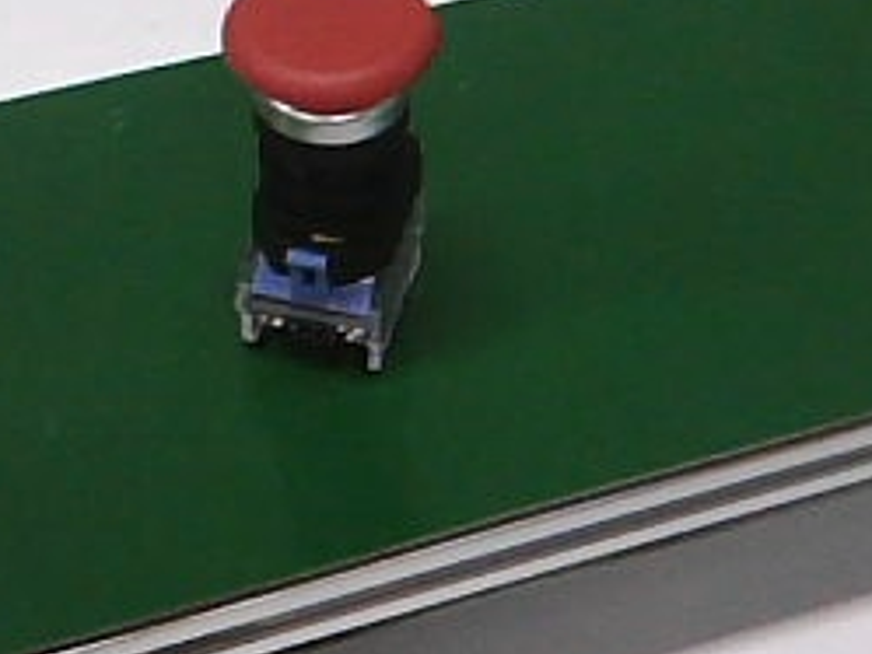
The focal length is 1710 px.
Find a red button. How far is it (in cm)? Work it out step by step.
Pixel: (327, 36)
Edge pixels: (225, 36), (439, 36)
Span in the image = 439 − 225 = 214 px
Physical span ≈ 3.6 cm
Distance from the camera = focal length × physical span / span in the image = 1710 × 3.6 / 214 = 28.8 cm
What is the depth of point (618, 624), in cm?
39.2
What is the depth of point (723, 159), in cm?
38.7
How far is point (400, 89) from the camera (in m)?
0.289
